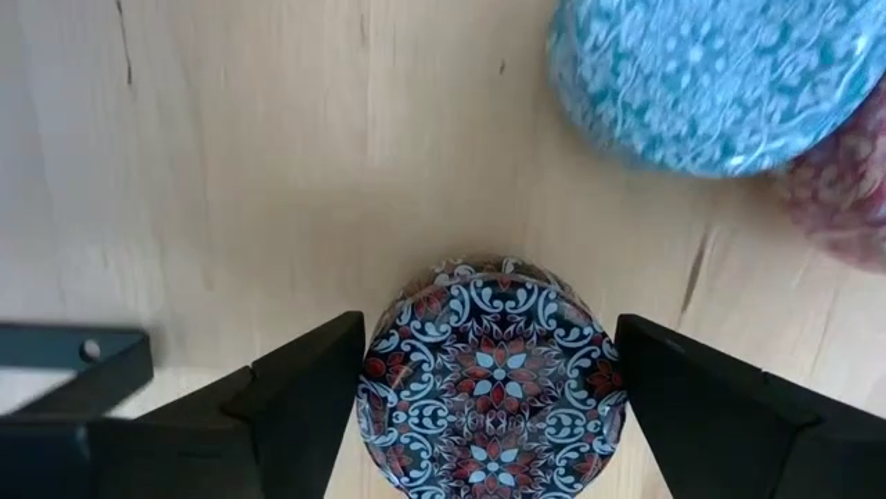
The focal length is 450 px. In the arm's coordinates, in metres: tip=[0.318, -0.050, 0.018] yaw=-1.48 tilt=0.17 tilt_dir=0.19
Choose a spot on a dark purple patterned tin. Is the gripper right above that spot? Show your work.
Dark purple patterned tin: at (493, 374)
Where the gripper would land: (488, 332)
Error right in the image ≈ 0.001 m
Error up in the image ≈ -0.004 m
Image right, in the arm's axes = (cos(yaw), sin(yaw)) = (cos(-1.48), sin(-1.48)) = (0.091, -0.996)
Image up, in the arm's axes = (-sin(yaw), cos(yaw)) = (0.996, 0.091)
Move = error right × image right + error up × image up = 0.001 × (0.091, -0.996) + (-0.004) × (0.996, 0.091) = (-0.004, -0.001) m
Goal = tip + move = (0.318, -0.050) + (-0.004, -0.001) = (0.314, -0.051) m
Distance to move = √((-0.004)² + (-0.001)²) = 0.004 m
Lined up (within 0.02 m)? 0.004 < 0.02, so yes
